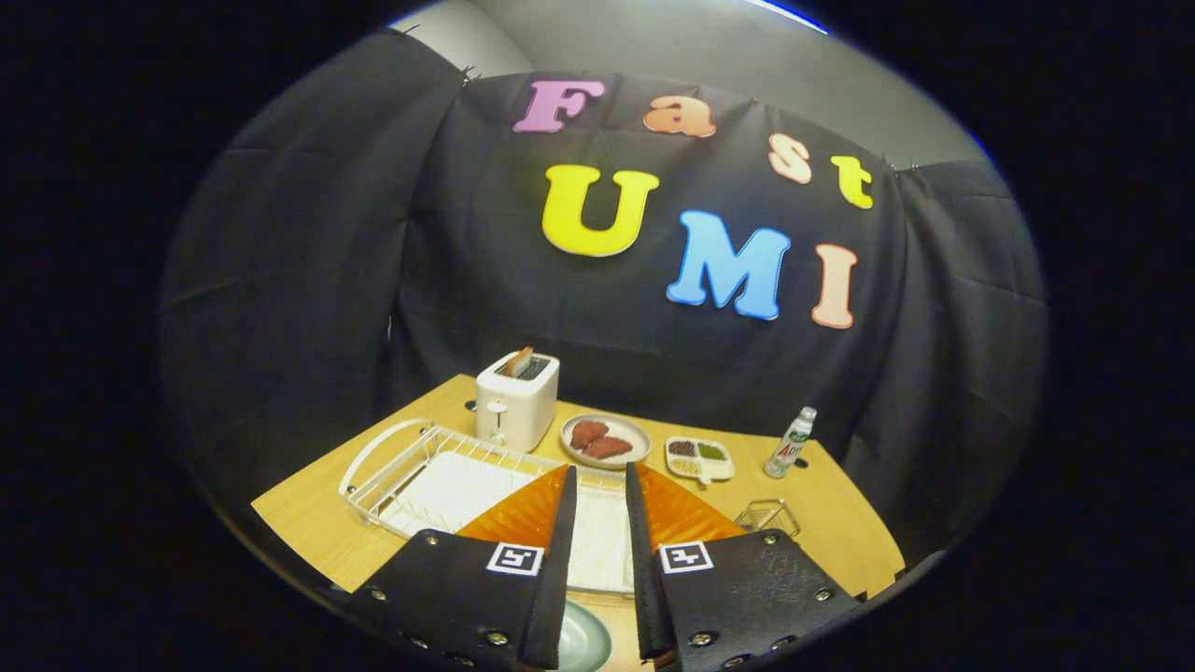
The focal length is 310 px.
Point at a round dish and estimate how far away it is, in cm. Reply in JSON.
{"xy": [624, 430], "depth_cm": 71.3}
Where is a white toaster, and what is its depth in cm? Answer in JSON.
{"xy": [516, 398], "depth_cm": 51.0}
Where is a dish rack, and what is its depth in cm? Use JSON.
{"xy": [454, 472], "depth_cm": 45.1}
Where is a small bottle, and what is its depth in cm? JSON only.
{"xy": [798, 432], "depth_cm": 52.8}
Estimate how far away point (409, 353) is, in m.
0.924
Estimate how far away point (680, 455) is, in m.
0.634
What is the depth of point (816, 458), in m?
0.637
